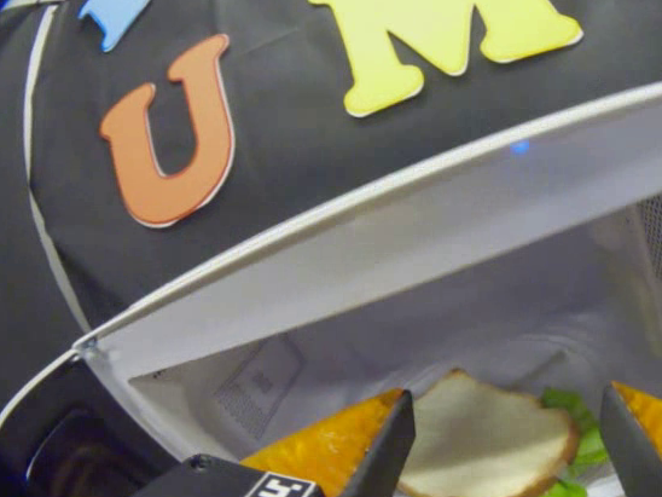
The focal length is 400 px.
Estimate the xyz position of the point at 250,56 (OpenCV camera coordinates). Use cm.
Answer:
(-16.1, -32.8, 54.4)

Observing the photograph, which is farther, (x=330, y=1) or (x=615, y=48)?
(x=330, y=1)

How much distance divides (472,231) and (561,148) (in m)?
0.034

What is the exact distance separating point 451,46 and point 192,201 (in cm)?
48.2

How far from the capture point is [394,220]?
0.335ft

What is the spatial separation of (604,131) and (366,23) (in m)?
0.543

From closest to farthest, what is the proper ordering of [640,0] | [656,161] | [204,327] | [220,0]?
[656,161]
[204,327]
[640,0]
[220,0]

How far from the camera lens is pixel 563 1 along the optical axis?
1.248 feet

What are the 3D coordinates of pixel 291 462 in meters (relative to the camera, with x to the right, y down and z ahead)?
(-0.019, 0.068, 0.099)

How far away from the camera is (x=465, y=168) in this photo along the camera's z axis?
0.091 metres

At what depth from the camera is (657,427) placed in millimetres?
74

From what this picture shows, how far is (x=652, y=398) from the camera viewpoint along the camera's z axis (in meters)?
0.090

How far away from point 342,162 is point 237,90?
0.221 metres

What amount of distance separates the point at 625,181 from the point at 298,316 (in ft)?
0.348

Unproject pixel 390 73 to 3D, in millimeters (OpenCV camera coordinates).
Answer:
(64, -278, 499)

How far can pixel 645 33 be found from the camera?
335mm

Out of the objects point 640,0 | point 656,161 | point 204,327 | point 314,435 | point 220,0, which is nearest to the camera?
point 656,161

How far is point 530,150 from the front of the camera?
8.4 cm

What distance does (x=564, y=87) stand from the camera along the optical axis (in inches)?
16.15

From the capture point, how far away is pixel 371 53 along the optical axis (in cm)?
50.3

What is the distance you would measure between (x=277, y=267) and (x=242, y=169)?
49.8cm

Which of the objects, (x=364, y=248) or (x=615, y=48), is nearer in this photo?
(x=364, y=248)

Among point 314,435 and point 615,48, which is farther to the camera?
point 615,48
